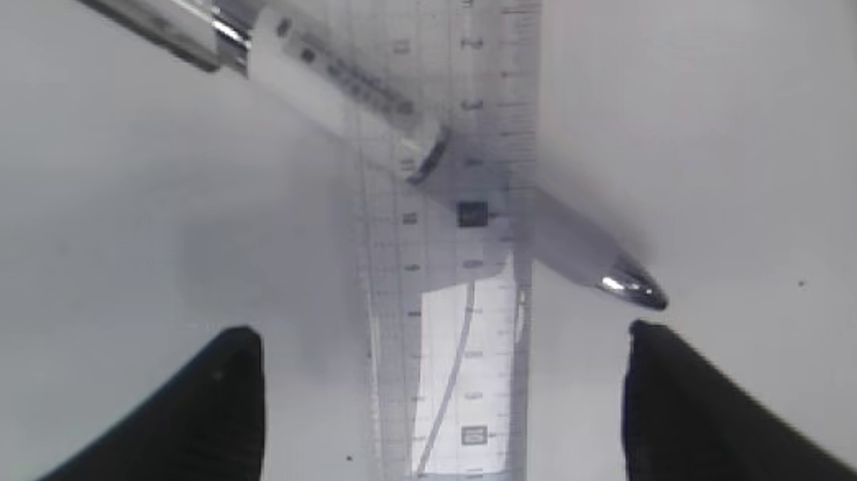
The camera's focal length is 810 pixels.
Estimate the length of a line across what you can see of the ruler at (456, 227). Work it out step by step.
Physical size ≈ 3.0 cm
Endpoints: (360, 226), (531, 228)
Size in pixels = sqrt((531 - 360)^2 + (228 - 226)^2) = 171 px
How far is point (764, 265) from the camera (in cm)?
15.5
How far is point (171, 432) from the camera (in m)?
0.087
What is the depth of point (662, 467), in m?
0.103
